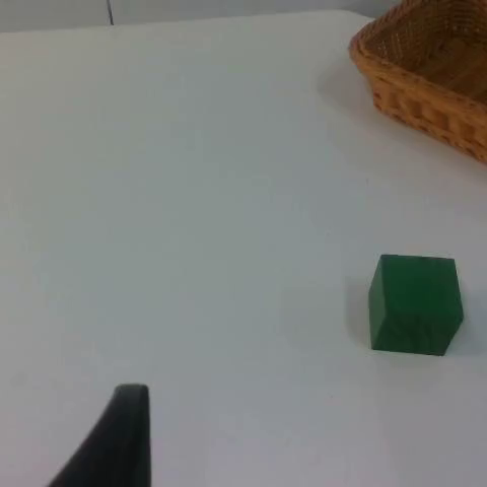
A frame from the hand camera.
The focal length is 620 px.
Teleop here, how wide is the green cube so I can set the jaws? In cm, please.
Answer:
6.4
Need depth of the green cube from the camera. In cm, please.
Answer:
40.9
